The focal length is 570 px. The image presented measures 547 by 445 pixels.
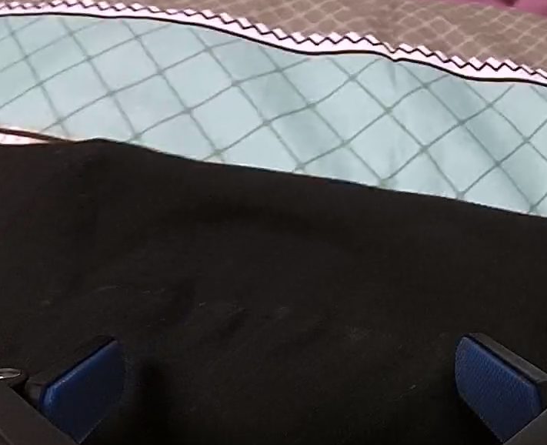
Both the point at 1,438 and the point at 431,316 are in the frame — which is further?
the point at 431,316

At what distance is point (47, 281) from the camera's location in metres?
0.205

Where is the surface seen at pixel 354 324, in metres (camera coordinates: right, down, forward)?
(0.029, 0.037, 0.204)

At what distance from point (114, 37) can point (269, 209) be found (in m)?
0.129

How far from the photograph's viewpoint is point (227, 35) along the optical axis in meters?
0.285

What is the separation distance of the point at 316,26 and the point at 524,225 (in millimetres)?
153

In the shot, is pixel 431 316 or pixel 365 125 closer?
pixel 431 316

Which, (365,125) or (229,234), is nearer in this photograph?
(229,234)

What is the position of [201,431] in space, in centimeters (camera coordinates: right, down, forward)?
(-2.4, 6.9, 17.9)

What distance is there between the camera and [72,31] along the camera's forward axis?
0.278m

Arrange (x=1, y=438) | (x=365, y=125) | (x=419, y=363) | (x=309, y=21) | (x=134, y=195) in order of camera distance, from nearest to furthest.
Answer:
(x=1, y=438), (x=419, y=363), (x=134, y=195), (x=365, y=125), (x=309, y=21)

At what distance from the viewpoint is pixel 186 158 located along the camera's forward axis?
23.9cm

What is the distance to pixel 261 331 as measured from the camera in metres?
0.201

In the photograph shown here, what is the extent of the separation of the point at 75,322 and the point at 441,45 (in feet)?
0.763

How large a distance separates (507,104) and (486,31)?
6.0 centimetres

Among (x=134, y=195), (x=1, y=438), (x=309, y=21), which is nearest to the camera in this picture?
(x=1, y=438)

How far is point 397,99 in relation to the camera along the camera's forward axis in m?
0.267

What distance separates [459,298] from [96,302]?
0.447ft

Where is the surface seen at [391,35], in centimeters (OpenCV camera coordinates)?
(6.4, -10.3, 29.9)

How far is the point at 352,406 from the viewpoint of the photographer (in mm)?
185

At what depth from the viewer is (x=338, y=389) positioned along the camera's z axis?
18.9cm

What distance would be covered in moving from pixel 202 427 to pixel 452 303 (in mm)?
103

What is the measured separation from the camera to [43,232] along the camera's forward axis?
21.6 cm
